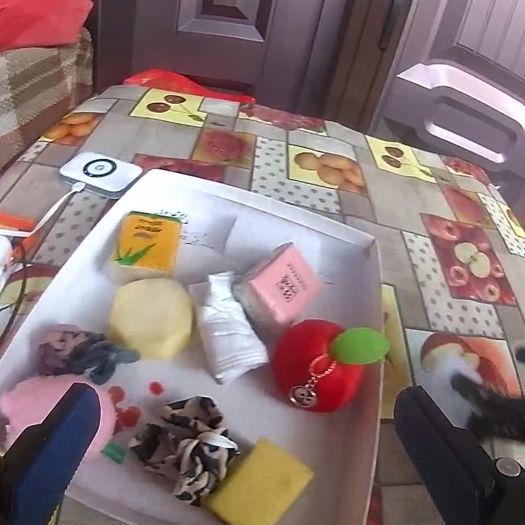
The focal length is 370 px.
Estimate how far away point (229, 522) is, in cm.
18.2
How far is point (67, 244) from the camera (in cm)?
33.5
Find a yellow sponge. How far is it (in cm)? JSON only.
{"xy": [255, 494], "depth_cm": 19.5}
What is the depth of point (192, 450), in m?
0.197
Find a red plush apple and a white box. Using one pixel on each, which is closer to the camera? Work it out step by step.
Red plush apple: at (318, 360), depth ≈ 24.4 cm
White box: at (232, 229), depth ≈ 35.6 cm
Compare the depths: 24.4 < 35.6
Answer: red plush apple
